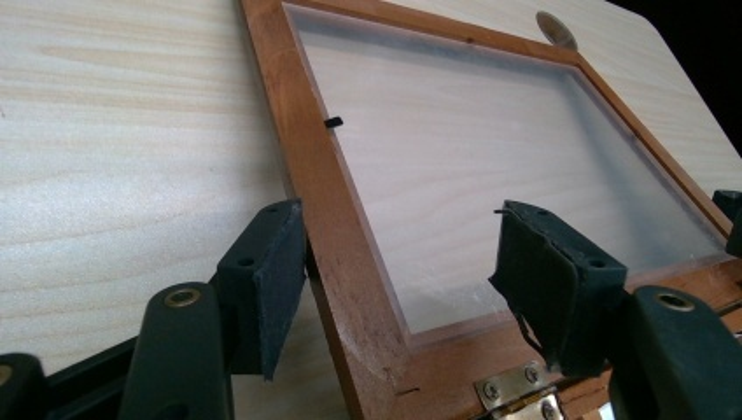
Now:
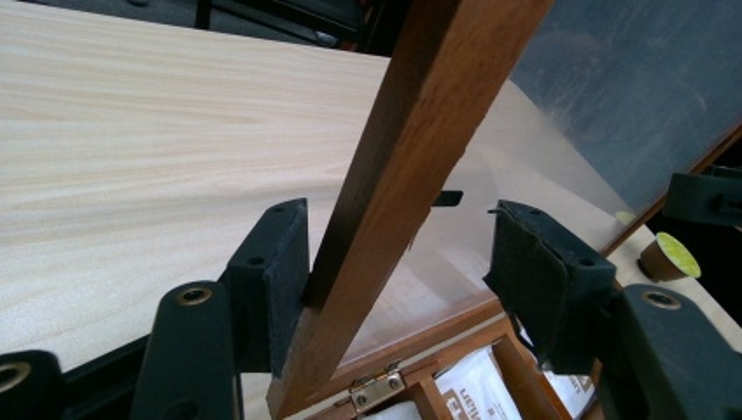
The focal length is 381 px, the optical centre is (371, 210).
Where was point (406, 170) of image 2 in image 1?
moved
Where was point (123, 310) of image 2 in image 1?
[168, 220]
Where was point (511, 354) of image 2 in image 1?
hidden
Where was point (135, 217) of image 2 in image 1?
[197, 98]
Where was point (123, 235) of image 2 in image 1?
[179, 118]
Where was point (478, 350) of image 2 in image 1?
hidden
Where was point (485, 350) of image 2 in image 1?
hidden
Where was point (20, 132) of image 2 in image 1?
out of view
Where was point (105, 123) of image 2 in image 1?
out of view
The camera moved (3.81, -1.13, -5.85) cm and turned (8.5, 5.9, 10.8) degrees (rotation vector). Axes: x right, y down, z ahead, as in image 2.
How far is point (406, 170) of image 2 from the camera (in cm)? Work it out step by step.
In image 1: it moved, so can't triangulate
Depth by eye: about 7.0 cm
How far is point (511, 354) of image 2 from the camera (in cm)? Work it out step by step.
In image 1: hidden, so can't triangulate
Depth by eye: about 19.5 cm
